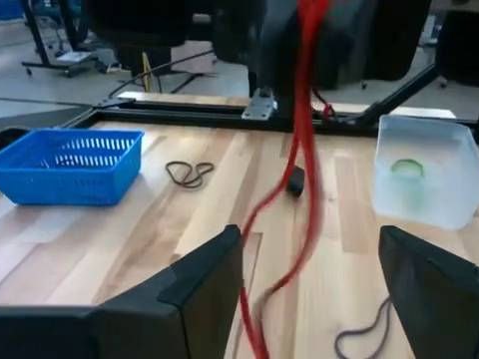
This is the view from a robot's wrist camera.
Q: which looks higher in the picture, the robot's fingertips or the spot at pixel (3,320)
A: The robot's fingertips
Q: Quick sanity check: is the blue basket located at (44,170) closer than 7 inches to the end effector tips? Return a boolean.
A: False
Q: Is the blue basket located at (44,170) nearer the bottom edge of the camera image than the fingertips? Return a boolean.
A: False
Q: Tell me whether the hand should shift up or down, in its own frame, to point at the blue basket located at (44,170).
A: Down
